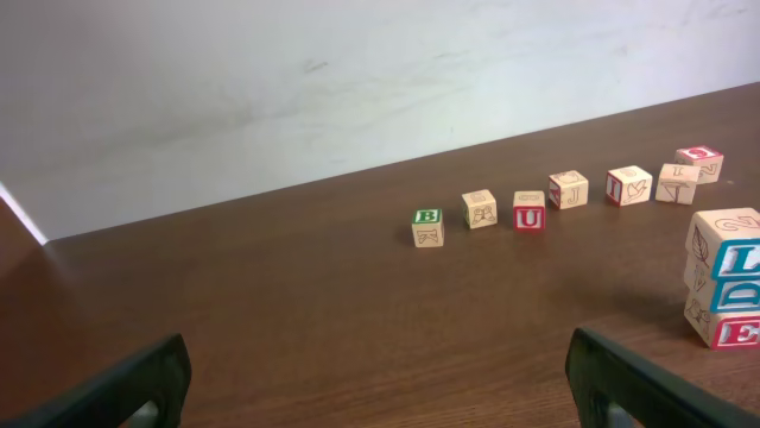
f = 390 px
Query: What's the left-right separation from the fingertips to the bottom block at (729, 331), in cm? Count left as positive.
Result: -22.4
Query: Q: how far are the fingertips from the top block at (724, 230), in cm?
Result: 23.8
Query: Estimate how far from the lens the bottom block at (729, 331) is. (Unit: cm)
Result: 24.4
